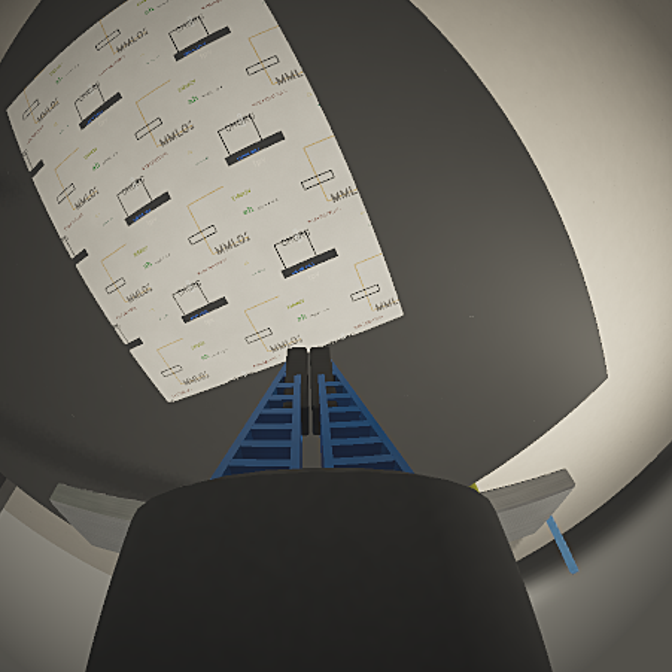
Tell me the along-axis distance from the gripper's tips to the sheet of paper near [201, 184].
Answer:
0.108 m
State whether the sheet of paper appears left or right of the gripper.
Answer:
left
Check the distance from my fingertips to pixel [55, 111].
Answer:
0.250 m
In this image, is pixel [167, 149] less than 0.07 m from the tips of the fingers? Reply YES or NO.
Answer:
NO
Should the TCP slide left or right to align with pixel [519, 343]?
Answer:
right
Looking at this wrist-camera photo, should the end effector go up or down to be pointed right at the sheet of paper?
Answer:
up
Along the gripper's pointing direction, how far is the fingertip plane from pixel [519, 343]?
Answer:
0.107 m
